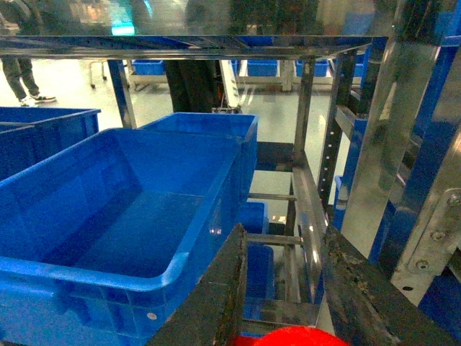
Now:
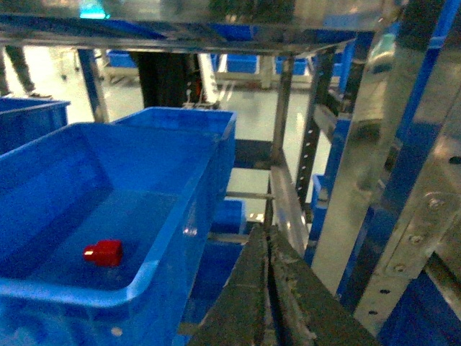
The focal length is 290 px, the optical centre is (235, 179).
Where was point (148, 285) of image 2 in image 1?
[180, 273]
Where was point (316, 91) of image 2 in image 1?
[337, 92]
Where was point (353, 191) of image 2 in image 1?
[372, 190]
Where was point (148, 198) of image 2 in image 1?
[175, 199]
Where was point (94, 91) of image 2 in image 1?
[123, 99]
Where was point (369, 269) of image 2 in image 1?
[390, 267]
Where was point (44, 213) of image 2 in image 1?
[81, 212]
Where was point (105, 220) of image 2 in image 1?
[135, 220]
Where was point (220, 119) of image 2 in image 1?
[242, 122]
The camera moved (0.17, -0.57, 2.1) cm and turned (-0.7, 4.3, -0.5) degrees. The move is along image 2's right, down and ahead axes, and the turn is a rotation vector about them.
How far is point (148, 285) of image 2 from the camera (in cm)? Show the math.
Same point in image 1: (180, 273)
Lens distortion: small
With the camera's turn undone = (180, 273) rotated by (0.7, -4.3, 0.5) degrees = (157, 270)
Parallax in y = 270 - 285 = -15 px
Pixels from centre = 270 - 179 = 91 px
Depth = (focal length × move down - pixels from centre × move ahead) / parallax = (290 × (-0.57) - 91 × 2.1) / (-15) = (-165.3 - 191.1) / (-15) = -356.4 / (-15) = 23.8 cm
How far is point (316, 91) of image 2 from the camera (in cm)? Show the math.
Same point in image 1: (337, 92)
Lens distortion: small
With the camera's turn undone = (337, 92) rotated by (0.7, -4.3, 0.5) degrees = (314, 91)
Parallax in x = 314 - 316 = -2 px, too small to triangulate
Depth by eye ≈ 88.7 cm
